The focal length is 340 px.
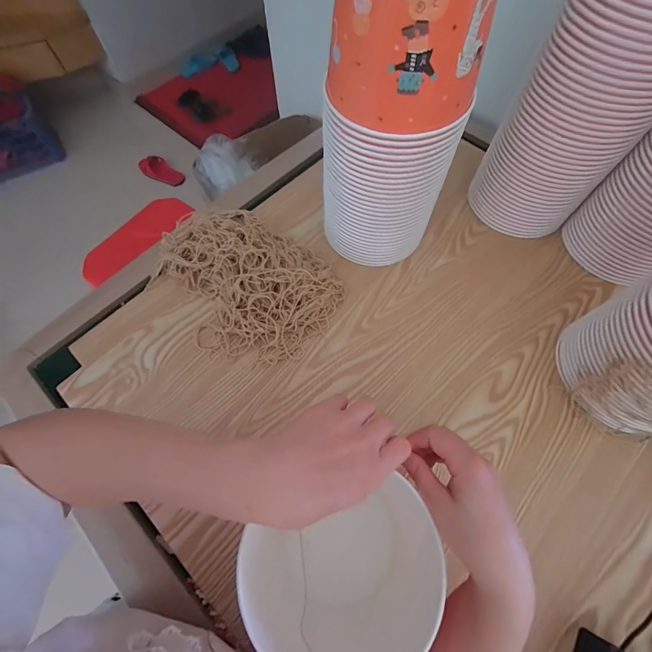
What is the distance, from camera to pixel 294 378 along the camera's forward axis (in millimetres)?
467

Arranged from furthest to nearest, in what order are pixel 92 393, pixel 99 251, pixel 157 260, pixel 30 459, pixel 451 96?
pixel 99 251 → pixel 157 260 → pixel 92 393 → pixel 451 96 → pixel 30 459

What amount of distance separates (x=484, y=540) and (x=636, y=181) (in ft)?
1.618

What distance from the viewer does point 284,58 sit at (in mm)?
975

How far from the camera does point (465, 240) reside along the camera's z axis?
56.0 cm

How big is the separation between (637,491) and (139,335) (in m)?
0.675

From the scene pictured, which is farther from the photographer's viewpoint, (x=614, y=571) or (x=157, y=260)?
(x=157, y=260)

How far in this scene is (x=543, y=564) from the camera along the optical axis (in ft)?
1.235

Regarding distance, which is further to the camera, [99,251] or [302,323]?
[99,251]

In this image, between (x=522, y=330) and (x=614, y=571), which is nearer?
(x=614, y=571)

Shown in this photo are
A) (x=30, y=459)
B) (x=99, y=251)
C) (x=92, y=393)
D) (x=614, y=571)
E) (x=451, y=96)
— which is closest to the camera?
(x=30, y=459)

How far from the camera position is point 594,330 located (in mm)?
425

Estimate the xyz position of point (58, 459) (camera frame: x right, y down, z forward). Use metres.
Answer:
(-0.200, 0.100, 0.253)

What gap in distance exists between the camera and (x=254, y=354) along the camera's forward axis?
478mm

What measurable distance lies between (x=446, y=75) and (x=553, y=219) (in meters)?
0.346

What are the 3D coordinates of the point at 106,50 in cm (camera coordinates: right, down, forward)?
(-104.0, -130.5, 160.3)

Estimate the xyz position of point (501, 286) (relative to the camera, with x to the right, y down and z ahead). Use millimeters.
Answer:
(271, -61, 523)

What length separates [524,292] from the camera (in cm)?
51.8

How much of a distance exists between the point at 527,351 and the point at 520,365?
24 mm

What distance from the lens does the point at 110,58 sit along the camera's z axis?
5.346ft

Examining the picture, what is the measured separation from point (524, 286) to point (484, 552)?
40.3 centimetres

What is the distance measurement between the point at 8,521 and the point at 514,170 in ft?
2.136

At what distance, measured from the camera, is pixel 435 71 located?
289mm
